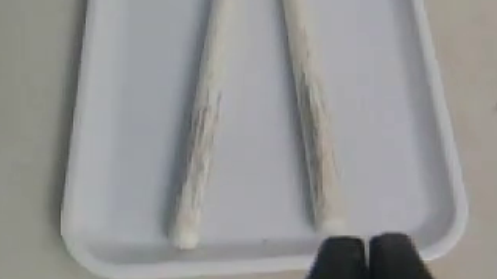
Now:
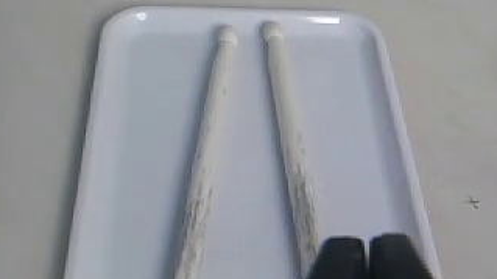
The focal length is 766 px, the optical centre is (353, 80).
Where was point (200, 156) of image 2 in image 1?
[207, 59]
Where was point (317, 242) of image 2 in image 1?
[332, 153]
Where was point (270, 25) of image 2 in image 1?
out of view
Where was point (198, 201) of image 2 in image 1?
[206, 109]
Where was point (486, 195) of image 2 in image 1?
out of view
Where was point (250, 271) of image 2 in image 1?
[261, 185]
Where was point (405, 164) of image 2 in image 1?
[428, 69]
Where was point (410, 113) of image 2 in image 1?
[434, 11]
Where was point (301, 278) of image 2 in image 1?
[316, 191]
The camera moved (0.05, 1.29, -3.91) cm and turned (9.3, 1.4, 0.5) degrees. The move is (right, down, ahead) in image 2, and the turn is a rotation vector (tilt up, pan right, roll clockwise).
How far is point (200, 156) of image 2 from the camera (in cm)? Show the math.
Match in image 1: (207, 59)
Lens distortion: small
Corrected for the turn = (207, 59) rotated by (-9.3, -1.4, -0.5) degrees = (186, 186)
Disparity in y = 186 - 156 = 30 px
Pixels from centre = 186 - 80 = 106 px
Depth = (focal length * move down - pixels from centre * move ahead) / disparity = (766 * 1.29 - 106 * (-3.91)) / 30 = (988.14 - (-414.46)) / 30 = 1402.6 / 30 = 46.8 cm
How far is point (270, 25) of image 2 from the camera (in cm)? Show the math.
Match in image 1: out of view, so can't triangulate
Depth by eye ~ 55.4 cm
